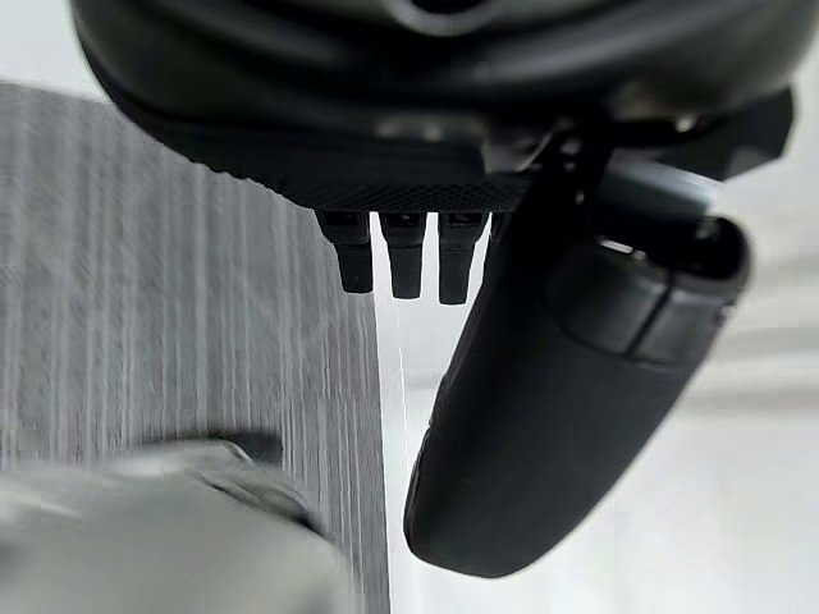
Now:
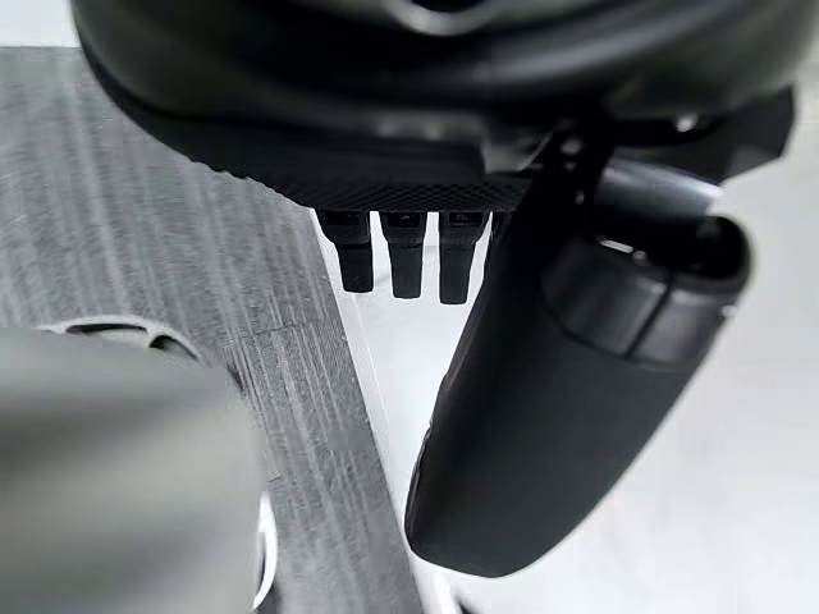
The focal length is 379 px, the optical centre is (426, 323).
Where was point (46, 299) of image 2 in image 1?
[136, 339]
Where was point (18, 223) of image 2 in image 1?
[131, 268]
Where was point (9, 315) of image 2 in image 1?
[99, 348]
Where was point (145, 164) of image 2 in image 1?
[250, 238]
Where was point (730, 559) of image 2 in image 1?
out of view
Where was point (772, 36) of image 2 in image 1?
on the gripper
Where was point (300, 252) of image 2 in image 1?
[357, 332]
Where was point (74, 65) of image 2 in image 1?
hidden
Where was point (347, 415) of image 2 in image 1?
[366, 491]
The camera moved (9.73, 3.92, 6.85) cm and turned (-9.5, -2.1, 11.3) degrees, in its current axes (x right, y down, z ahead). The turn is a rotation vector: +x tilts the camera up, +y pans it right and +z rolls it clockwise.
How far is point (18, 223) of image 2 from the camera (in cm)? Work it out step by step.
Same point in image 1: (131, 268)
Lens distortion: too large to triangulate
Depth ≈ 45.5 cm
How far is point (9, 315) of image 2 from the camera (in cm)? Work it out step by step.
Same point in image 1: (99, 348)
Lens distortion: too large to triangulate
Depth ≈ 44.4 cm
